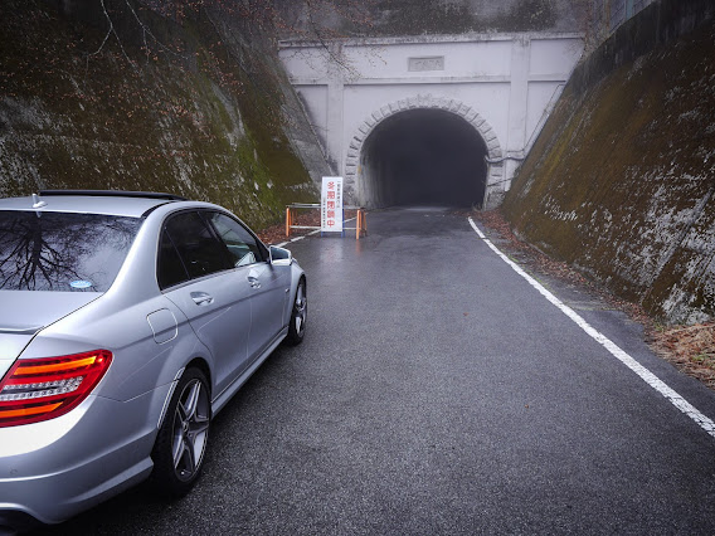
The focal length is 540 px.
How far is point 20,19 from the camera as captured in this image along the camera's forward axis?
987 centimetres

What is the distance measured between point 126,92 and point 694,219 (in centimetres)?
1154

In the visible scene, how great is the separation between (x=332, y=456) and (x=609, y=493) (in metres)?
1.59

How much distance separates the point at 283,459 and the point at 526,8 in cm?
2717

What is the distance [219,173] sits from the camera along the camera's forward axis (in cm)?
1481

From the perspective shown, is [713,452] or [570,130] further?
[570,130]

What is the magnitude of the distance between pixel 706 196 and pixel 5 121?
10410 millimetres

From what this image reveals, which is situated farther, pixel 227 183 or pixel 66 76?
pixel 227 183

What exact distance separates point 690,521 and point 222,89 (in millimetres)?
18990

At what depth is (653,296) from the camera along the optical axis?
272 inches

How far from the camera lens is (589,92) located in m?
18.5

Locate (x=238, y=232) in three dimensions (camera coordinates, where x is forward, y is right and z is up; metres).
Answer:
(4.67, -1.04, 0.31)

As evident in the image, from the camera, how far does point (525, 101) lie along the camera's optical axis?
25910 millimetres

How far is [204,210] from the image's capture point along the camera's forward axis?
4099 mm

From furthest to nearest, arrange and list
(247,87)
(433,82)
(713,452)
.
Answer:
1. (433,82)
2. (247,87)
3. (713,452)

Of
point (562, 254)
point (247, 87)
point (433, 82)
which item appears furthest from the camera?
point (433, 82)

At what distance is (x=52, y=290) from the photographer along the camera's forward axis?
2631 mm

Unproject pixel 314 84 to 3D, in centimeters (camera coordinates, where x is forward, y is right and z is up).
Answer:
(2761, -225, 944)

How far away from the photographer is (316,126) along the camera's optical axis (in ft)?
91.2

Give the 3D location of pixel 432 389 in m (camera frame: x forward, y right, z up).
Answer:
(4.45, 0.62, -1.01)

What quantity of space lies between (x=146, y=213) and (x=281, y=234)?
1231cm

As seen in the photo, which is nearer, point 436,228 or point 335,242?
point 335,242

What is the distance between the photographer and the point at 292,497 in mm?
2897
